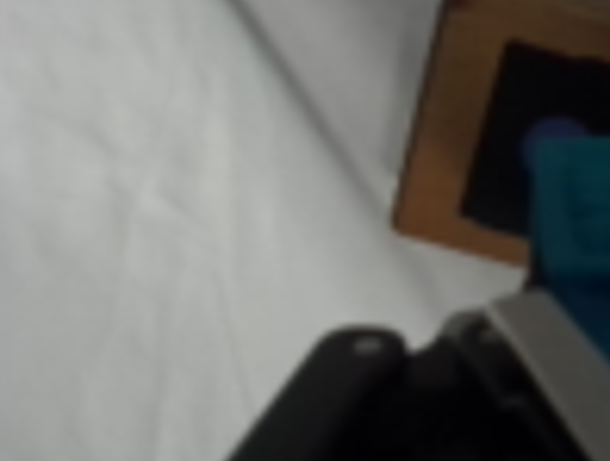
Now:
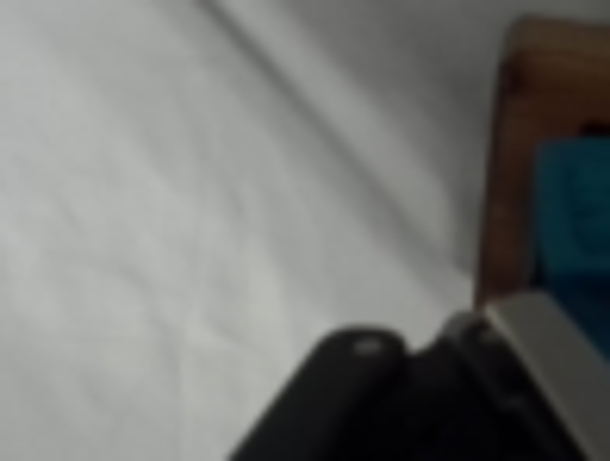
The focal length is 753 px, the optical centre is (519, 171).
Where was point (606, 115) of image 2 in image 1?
[526, 35]
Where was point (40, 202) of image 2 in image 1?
[26, 58]
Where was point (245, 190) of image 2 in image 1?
[214, 73]
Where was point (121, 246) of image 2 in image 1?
[93, 109]
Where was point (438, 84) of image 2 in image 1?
[396, 4]
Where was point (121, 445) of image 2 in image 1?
[59, 298]
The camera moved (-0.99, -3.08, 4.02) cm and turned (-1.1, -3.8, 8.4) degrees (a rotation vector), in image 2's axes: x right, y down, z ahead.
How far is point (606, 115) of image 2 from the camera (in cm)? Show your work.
Same point in image 1: (526, 35)
Lens distortion: small
Without the rotation = (526, 35) rotated by (1.1, 3.8, -8.4) degrees = (555, 17)
Parallax in y = 17 - 115 = -98 px
Pixels from centre = 17 - 171 = -154 px
Depth = (focal length × move down - pixels from centre × move ahead) / parallax = (753 × (-3.08) - (-154) × 4.02) / (-98) = (-2319.24 - (-619.08)) / (-98) = -1700.16 / (-98) = 17.3 cm
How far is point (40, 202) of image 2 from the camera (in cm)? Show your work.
Same point in image 1: (26, 58)
Lens distortion: small
Without the rotation = (26, 58) rotated by (1.1, 3.8, -8.4) degrees = (82, 115)
Parallax in y = 115 - 202 = -87 px
Pixels from centre = 115 - 171 = -56 px
Depth = (focal length × move down - pixels from centre × move ahead) / parallax = (753 × (-3.08) - (-56) × 4.02) / (-87) = (-2319.24 - (-225.12)) / (-87) = -2094.12 / (-87) = 24.1 cm
